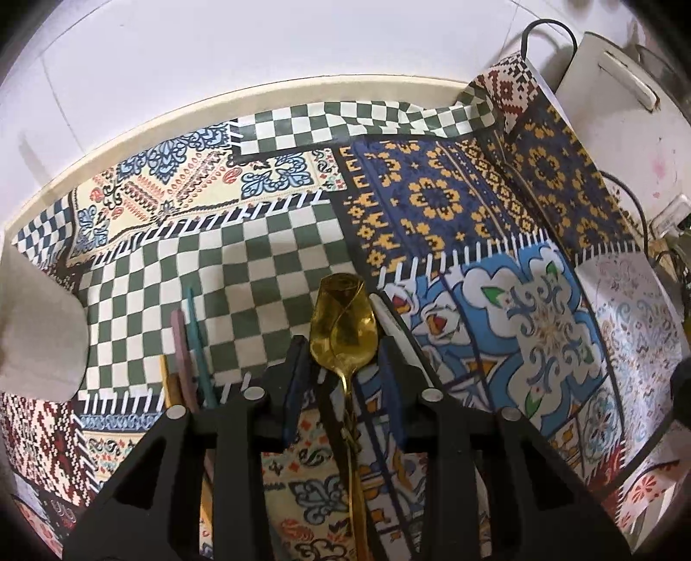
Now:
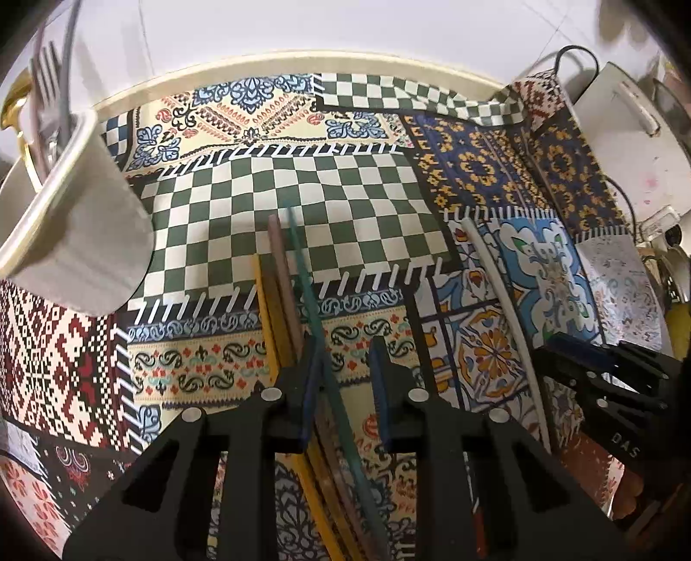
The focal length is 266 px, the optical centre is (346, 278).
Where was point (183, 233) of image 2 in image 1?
[109, 329]
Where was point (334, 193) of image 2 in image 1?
[236, 274]
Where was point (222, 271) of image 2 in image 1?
[137, 372]
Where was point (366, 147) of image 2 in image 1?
[283, 202]
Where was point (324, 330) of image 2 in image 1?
hidden
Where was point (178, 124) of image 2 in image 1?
[108, 203]
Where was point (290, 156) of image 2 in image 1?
[198, 231]
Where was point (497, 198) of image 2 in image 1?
[462, 234]
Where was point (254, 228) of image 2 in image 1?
[160, 325]
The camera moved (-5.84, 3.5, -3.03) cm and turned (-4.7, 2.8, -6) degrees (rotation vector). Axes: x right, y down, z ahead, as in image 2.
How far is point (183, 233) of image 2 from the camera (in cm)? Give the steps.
Match in image 1: (109, 329)
Lens distortion: too large to triangulate
Depth by eye ≈ 14.0 cm
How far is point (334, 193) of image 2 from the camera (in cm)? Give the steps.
Match in image 1: (236, 274)
Lens distortion: small
Without the rotation = (236, 274) rotated by (4.7, -2.8, 6) degrees = (222, 239)
Parallax in x = 222 − 334 = -112 px
Pixels from centre = 222 − 346 = -124 px
Depth = (focal length × move right − pixels from centre × move ahead) / parallax = (266 × (-5.84) − (-124) × (-3.03)) / (-112) = (-1553.44 − 375.72) / (-112) = -1929.16 / (-112) = 17.2 cm
